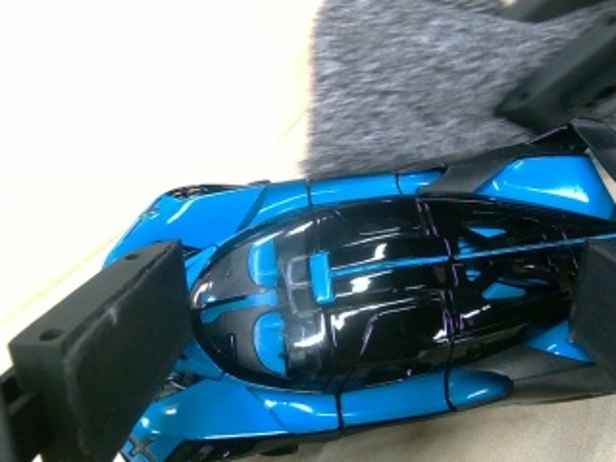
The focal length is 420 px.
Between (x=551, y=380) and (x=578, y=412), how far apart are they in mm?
31

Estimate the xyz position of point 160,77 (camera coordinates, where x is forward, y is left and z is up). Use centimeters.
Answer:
(16.4, 5.6, 5.8)

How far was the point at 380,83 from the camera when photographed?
11.9 centimetres

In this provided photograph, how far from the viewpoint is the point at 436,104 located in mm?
118

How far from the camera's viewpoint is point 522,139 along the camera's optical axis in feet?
0.42

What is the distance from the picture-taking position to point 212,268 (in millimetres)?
105

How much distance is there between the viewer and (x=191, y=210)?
0.361 ft

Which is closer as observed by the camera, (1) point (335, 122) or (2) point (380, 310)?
(2) point (380, 310)

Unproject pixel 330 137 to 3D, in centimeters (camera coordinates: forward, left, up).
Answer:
(12.6, -0.7, 2.8)

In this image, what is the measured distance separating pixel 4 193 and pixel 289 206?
0.10 meters

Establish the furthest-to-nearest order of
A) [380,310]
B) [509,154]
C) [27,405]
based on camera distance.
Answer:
[509,154], [380,310], [27,405]

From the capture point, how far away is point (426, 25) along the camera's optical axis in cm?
11.7

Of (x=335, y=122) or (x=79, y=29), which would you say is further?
(x=79, y=29)

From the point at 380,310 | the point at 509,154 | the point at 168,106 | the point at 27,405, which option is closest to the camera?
the point at 27,405

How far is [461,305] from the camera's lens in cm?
8.9

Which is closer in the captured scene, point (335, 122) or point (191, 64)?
point (335, 122)

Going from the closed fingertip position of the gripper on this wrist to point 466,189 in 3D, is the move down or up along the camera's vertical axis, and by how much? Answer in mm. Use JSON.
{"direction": "up", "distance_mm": 18}

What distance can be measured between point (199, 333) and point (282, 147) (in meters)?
0.07

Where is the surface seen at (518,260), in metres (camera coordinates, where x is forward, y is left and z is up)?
(0.094, -0.049, -0.007)

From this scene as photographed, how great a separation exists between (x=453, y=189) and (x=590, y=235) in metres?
0.04

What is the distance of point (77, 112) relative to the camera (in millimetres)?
158

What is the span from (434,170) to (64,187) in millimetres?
120

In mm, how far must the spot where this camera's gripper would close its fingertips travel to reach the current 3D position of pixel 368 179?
22

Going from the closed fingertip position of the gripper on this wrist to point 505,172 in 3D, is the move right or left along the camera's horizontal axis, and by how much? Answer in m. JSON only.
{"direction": "right", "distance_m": 0.034}

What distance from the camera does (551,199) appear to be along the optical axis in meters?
0.10

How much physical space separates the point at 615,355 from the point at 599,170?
0.05m

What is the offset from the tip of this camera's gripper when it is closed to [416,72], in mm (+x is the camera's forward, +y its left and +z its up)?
(4, -13, 53)
